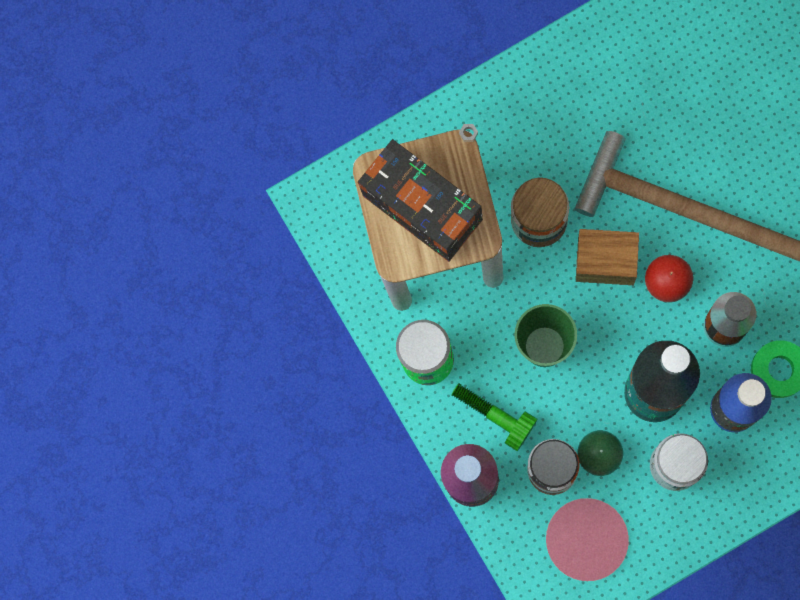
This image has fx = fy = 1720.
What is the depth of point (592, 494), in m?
2.150
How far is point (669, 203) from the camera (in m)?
2.184
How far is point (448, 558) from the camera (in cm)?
289.5
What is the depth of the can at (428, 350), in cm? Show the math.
Real size ~ 6.5 cm
Edges: (401, 364), (449, 340)
Apparent size = sqrt((449 - 401)**2 + (364 - 340)**2) = 54 px
Depth = focal length * real size / apparent size = 1720 * 6.5 / 54 = 207.0 cm
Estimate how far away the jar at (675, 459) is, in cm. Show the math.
Real size ~ 6.2 cm
Edges: (660, 443), (697, 481)
Apparent size = sqrt((697 - 660)**2 + (481 - 443)**2) = 53 px
Depth = focal length * real size / apparent size = 1720 * 6.2 / 53 = 201.2 cm
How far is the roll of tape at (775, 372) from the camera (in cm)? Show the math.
Real size ~ 7.0 cm
Edges: (775, 341), (775, 397)
Apparent size = 397 - 341 = 56 px
Depth = focal length * real size / apparent size = 1720 * 7.0 / 56 = 215.0 cm
